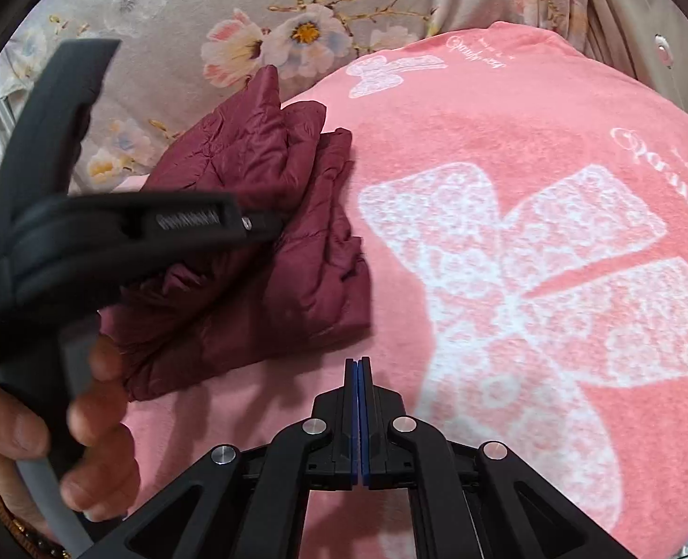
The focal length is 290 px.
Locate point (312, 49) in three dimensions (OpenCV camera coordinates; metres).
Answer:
(-0.085, -0.582, 0.559)

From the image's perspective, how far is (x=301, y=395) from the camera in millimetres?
148

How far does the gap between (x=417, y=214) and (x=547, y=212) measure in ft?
0.310

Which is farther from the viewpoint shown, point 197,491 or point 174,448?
point 174,448

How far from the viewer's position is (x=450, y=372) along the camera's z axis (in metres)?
0.127

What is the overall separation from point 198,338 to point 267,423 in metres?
0.066

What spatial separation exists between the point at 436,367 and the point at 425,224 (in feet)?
0.335

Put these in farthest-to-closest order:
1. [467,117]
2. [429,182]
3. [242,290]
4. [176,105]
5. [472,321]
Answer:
[176,105] > [467,117] > [429,182] > [242,290] > [472,321]

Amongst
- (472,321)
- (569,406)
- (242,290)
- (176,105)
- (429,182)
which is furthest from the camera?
(176,105)

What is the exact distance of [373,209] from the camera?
22.3 centimetres

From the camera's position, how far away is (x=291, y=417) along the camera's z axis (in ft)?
0.466

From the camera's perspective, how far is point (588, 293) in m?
0.115

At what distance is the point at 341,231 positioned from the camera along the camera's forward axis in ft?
0.587

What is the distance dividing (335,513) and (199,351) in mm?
119

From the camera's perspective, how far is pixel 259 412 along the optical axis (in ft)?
0.498

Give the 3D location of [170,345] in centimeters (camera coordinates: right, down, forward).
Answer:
(-11.6, 4.2, 16.5)

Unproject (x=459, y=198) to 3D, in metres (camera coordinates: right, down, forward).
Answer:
(0.083, -0.060, 0.195)

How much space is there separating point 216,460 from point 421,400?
3.79 inches

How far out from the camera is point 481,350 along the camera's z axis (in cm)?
12.7

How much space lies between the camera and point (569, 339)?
0.354ft

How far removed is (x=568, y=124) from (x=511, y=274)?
22.6 centimetres

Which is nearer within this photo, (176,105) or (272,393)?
(272,393)

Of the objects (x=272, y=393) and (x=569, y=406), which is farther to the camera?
(x=272, y=393)
